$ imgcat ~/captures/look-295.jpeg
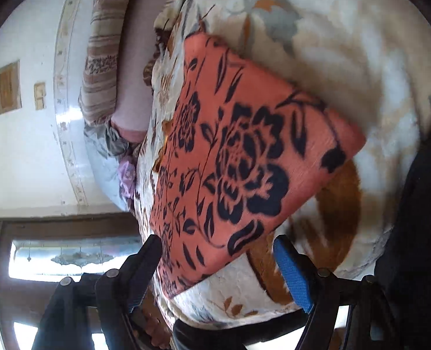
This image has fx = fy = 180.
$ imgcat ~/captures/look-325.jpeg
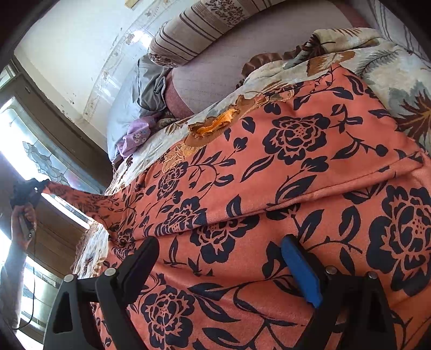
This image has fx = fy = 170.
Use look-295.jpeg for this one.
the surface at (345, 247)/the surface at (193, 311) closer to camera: surface at (345, 247)
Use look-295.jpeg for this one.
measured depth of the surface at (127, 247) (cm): 121.4
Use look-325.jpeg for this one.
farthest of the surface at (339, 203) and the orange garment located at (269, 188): orange garment located at (269, 188)
